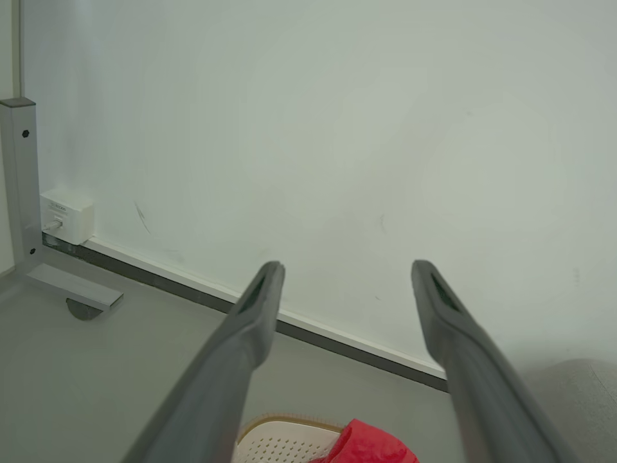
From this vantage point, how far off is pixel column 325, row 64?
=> Roughly 52.4 centimeters
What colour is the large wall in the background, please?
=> White or off-white
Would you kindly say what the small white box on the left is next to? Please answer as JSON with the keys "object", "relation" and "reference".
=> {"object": "small white box", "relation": "next to", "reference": "grey upright post"}
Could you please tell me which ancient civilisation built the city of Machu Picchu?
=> The Inca
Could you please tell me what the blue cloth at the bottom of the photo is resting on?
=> The cloth at the bottom is actually red, not blue, and it rests on a pale basket or tray with small holes.
